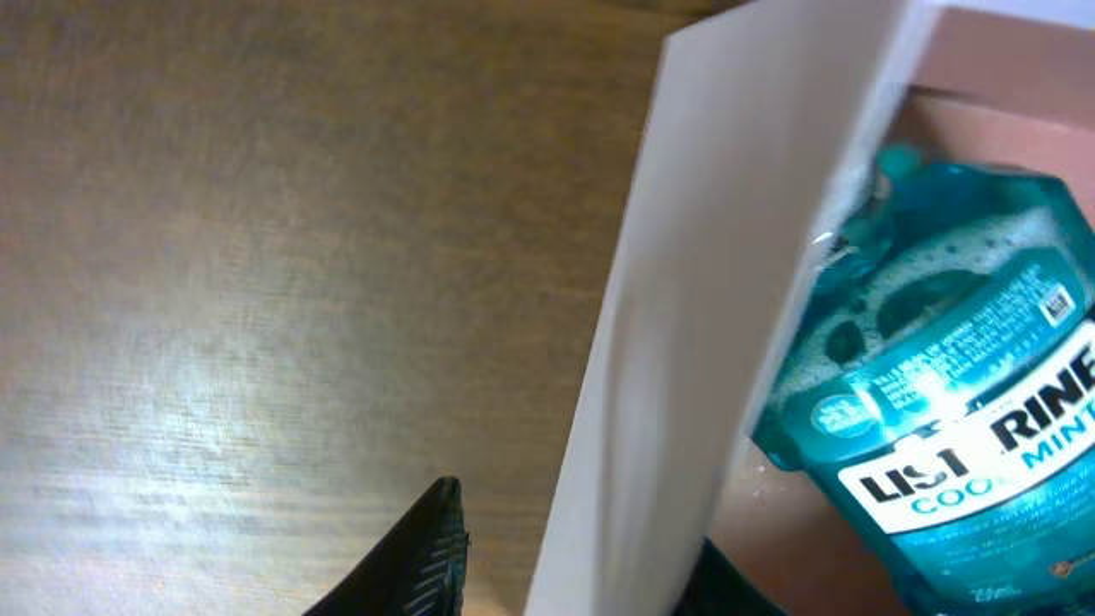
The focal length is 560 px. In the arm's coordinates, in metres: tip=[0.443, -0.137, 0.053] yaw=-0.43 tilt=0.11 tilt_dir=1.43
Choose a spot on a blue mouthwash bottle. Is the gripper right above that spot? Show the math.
Blue mouthwash bottle: pixel (929, 416)
Going straight down, the gripper lands at: (553, 354)
Gap right in the image ≈ 0.076 m
Gap up in the image ≈ 0.006 m, after correcting for the viewing angle (in raw pixels, the point is below the landing spot)
Image right, in the arm's axes = (cos(yaw), sin(yaw)) = (cos(-0.43), sin(-0.43)) = (0.909, -0.417)
Image up, in the arm's axes = (-sin(yaw), cos(yaw)) = (0.417, 0.909)
Move = gap right * image right + gap up * image up = 0.076 * (0.909, -0.417) + 0.006 * (0.417, 0.909) = (0.072, -0.026) m
Target = tip + move = (0.443, -0.137) + (0.072, -0.026) = (0.515, -0.163) m
Length of the move = sqrt(0.072^2 + (-0.026)^2) = 0.077 m
Lined up (within 0.02 m)? 0.077 >= 0.02, so no
